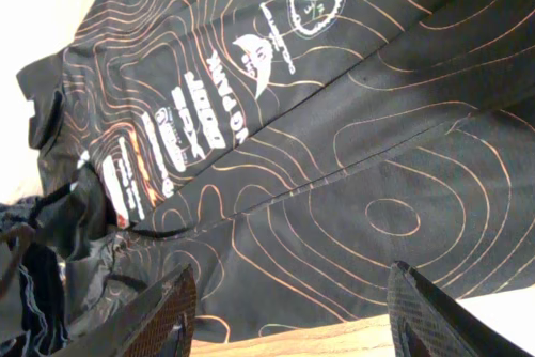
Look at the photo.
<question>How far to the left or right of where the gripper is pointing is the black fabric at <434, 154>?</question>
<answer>Best guess: 6.9 cm right.</answer>
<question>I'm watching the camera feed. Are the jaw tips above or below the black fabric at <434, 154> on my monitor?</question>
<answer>In the photo, the jaw tips are below the black fabric at <434, 154>.</answer>
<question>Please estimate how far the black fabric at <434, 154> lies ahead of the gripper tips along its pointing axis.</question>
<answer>About 8.2 cm.</answer>
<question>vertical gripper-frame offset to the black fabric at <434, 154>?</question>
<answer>I'd say 0.6 cm up.</answer>
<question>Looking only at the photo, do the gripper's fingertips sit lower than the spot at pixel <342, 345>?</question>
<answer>No.</answer>
